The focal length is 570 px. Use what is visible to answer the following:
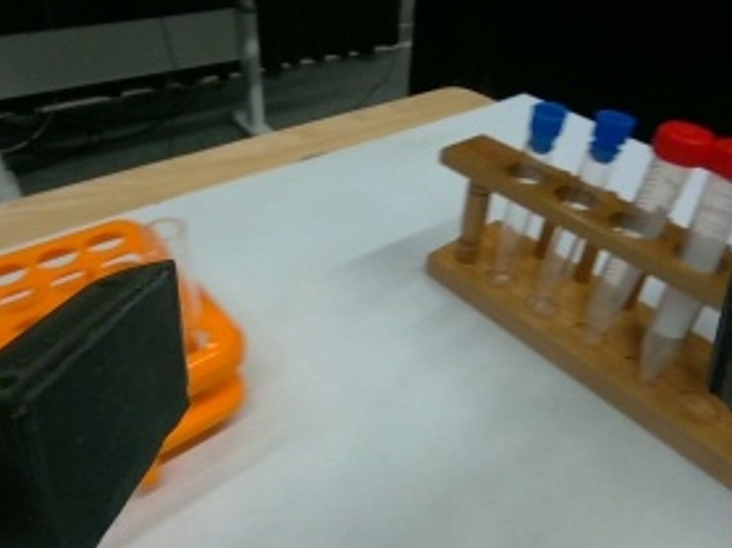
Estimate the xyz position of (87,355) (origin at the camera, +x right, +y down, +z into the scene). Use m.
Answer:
(-0.033, 0.010, 0.069)

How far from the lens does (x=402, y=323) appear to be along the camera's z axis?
0.32 m

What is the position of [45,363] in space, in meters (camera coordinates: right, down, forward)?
(-0.035, 0.010, 0.064)

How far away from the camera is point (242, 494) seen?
0.24 m

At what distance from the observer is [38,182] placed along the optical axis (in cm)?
163.4

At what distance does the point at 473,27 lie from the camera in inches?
55.85

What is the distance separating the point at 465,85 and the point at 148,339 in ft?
5.16

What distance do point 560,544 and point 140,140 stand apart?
189.7 cm

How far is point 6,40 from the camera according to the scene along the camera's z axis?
1421 millimetres

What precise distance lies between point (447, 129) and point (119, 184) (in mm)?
287

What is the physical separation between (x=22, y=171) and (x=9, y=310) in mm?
1674

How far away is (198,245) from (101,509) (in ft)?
1.03

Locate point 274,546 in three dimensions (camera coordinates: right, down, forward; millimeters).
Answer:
(-35, 104, 220)

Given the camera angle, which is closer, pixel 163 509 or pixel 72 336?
pixel 72 336

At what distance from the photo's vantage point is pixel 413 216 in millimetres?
406

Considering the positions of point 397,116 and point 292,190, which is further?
point 397,116

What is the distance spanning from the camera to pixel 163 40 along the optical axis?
5.380 ft

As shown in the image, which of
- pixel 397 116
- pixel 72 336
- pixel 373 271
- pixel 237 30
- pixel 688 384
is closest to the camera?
pixel 72 336

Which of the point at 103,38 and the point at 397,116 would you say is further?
the point at 103,38

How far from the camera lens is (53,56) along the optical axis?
1.50 meters

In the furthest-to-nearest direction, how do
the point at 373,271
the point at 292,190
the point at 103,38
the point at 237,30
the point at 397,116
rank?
the point at 237,30 → the point at 103,38 → the point at 397,116 → the point at 292,190 → the point at 373,271

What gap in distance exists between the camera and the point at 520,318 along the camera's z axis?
0.30 metres

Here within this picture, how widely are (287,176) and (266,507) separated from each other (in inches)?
10.74
